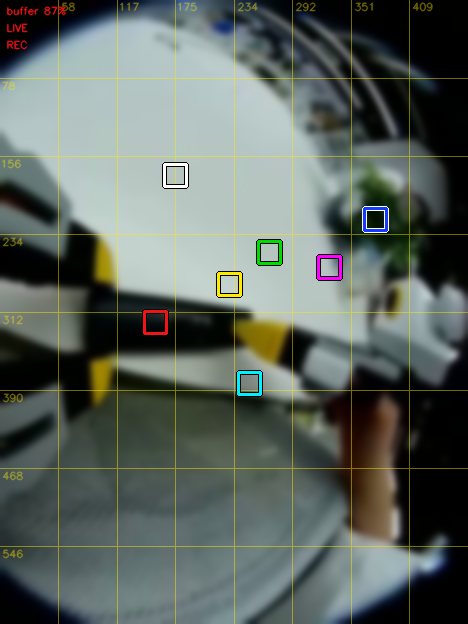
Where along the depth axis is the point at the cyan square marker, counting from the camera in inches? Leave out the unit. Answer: 8.6
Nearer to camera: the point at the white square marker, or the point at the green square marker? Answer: point at the white square marker
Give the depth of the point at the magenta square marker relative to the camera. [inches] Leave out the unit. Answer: 17.9
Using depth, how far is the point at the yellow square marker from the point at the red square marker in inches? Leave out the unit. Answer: 3.8
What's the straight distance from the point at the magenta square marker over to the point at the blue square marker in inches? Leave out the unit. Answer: 9.3
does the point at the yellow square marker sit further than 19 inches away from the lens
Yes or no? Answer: no
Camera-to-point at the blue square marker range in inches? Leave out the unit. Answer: 16.1
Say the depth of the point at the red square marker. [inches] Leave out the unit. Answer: 5.0
